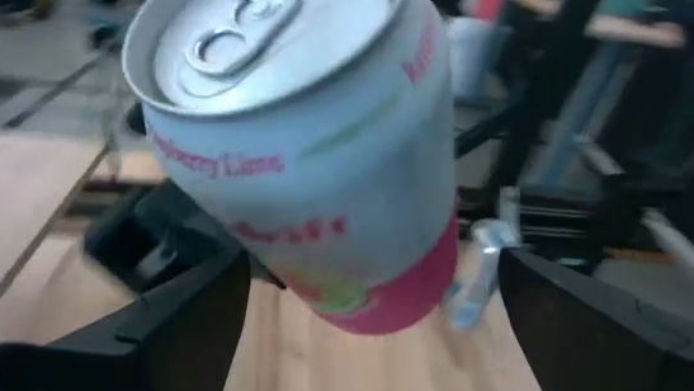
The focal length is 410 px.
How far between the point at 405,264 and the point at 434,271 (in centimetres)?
1.5

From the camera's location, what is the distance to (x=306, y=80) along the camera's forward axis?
62mm

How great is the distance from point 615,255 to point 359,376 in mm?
523

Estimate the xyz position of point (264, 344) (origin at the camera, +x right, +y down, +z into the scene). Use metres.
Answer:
(-0.091, 0.165, 0.453)

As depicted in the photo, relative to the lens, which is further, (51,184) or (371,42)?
(51,184)

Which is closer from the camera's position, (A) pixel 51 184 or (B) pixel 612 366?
(B) pixel 612 366

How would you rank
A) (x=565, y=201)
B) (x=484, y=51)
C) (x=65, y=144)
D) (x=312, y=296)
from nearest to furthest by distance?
(x=312, y=296) < (x=65, y=144) < (x=565, y=201) < (x=484, y=51)

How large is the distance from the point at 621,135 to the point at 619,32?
0.993 m

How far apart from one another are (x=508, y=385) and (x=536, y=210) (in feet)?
1.150

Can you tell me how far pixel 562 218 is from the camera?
710 millimetres

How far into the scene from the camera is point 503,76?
3345mm

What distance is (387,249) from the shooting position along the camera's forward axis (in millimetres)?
89

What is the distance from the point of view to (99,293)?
0.472 m

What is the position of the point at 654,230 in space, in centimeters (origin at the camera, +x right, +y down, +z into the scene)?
(51.0, 5.8, 68.4)

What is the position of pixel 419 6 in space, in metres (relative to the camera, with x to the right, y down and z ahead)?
(0.013, -0.033, 0.071)

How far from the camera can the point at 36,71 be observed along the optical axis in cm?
269.0

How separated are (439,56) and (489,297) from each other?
459 millimetres

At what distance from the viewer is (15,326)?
422 mm

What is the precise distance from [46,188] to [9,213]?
4.3 centimetres

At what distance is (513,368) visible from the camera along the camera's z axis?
1.567ft

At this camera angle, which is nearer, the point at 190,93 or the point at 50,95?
the point at 190,93

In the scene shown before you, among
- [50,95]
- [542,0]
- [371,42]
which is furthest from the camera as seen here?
[50,95]

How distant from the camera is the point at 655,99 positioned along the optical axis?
2.290 metres
